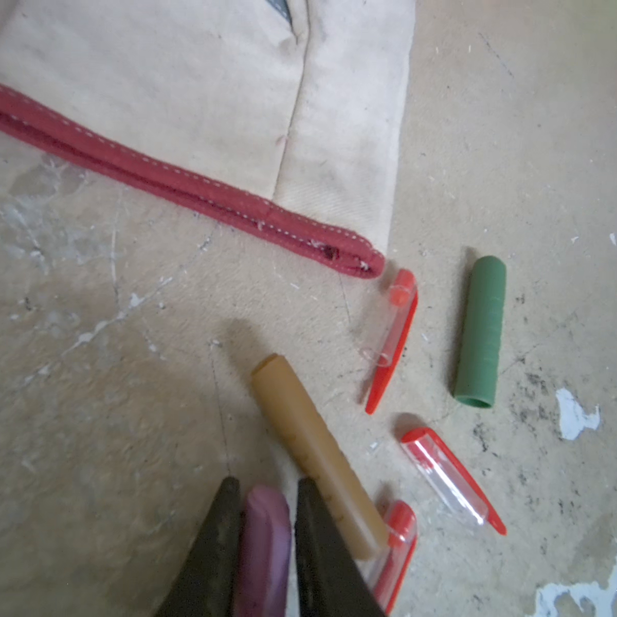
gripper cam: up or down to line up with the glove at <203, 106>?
Up, toward the glove at <203, 106>.
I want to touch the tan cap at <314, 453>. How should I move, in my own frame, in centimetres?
Estimate: 1.3 centimeters right, 1.1 centimeters up and 0.5 centimeters forward.
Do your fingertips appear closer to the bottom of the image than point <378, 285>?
Yes.
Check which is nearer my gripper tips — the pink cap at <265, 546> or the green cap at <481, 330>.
Looks like the pink cap.
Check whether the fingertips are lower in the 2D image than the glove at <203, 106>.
Yes.
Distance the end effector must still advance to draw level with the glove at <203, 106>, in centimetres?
About 6.5 centimeters.
